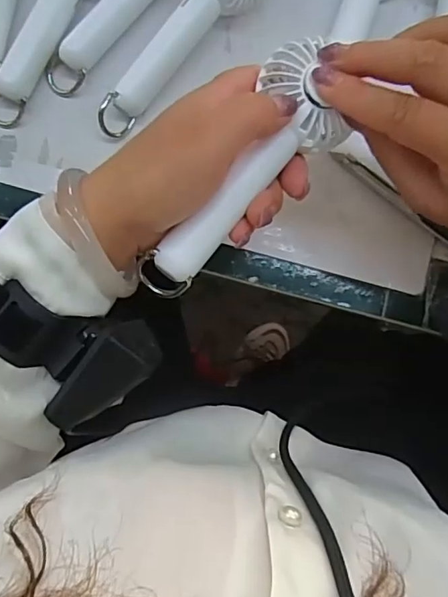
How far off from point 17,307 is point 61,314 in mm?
21

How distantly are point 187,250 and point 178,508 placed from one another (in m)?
0.120

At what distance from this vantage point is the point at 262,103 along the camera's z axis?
0.769 feet

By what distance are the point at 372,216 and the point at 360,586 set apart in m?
0.246

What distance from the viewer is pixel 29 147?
0.357 m

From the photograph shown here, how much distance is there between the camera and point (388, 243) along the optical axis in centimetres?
37.4

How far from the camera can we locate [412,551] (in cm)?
21.5

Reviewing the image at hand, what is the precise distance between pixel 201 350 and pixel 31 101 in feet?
2.716

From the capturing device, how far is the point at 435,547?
0.707 feet

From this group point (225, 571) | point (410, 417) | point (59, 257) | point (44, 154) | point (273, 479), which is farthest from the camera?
point (410, 417)

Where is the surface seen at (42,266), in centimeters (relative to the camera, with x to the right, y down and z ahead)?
(-8.7, -1.5, 24.2)

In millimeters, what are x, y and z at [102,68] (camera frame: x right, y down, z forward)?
(-88, -167, 361)

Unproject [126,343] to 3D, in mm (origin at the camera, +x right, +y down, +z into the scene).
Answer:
(-49, 22, 256)

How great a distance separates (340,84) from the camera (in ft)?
0.790

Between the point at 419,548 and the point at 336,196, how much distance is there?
237 mm

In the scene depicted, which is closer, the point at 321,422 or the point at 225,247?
the point at 225,247

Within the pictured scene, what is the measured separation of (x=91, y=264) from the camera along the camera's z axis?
0.243 metres

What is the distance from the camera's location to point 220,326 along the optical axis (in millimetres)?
1134

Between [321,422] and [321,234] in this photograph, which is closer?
[321,234]

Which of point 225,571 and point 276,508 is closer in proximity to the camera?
point 225,571

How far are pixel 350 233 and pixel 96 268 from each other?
0.205 m

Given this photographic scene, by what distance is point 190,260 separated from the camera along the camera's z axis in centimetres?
26.4

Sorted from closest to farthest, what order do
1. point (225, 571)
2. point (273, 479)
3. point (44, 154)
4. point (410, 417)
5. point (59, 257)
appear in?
1. point (225, 571)
2. point (59, 257)
3. point (273, 479)
4. point (44, 154)
5. point (410, 417)
